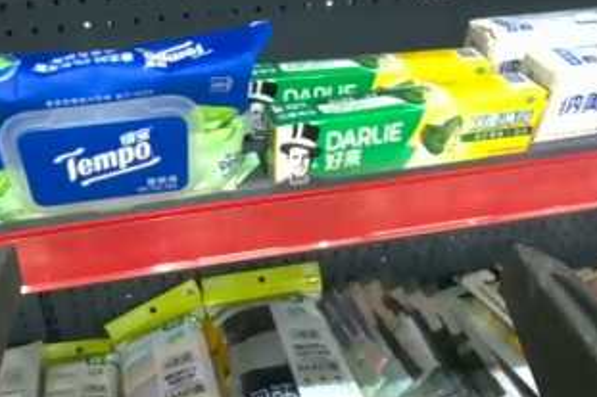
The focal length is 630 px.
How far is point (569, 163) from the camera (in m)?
0.516
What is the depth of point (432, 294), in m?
1.102
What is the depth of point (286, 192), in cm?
45.0
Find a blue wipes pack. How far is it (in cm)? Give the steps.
Pixel: (98, 129)
Endpoints: (81, 53), (95, 208)
Size in pixels = sqrt((95 - 81)**2 + (208 - 53)**2) = 156 px
Physical size ~ 9.8 cm
Depth = focal length * physical size / size in pixels = 630 * 9.8 / 156 = 39.6 cm
